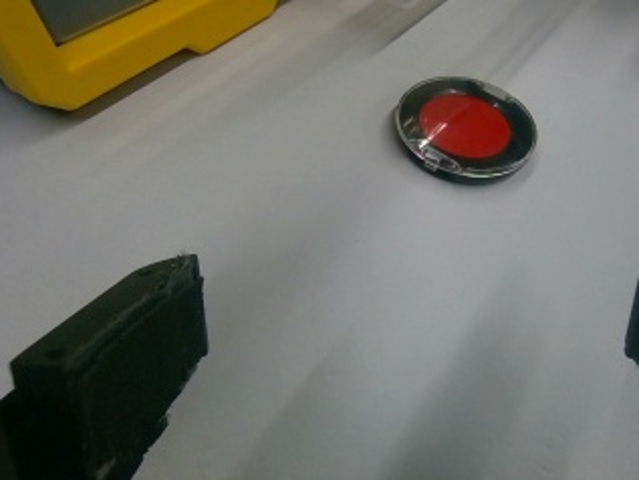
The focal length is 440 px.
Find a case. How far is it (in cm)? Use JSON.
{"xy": [466, 128], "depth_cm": 19.3}
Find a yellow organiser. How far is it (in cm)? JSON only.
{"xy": [109, 47], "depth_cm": 17.4}
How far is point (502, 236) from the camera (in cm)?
17.0
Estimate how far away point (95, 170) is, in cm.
16.9
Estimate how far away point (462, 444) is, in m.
0.126
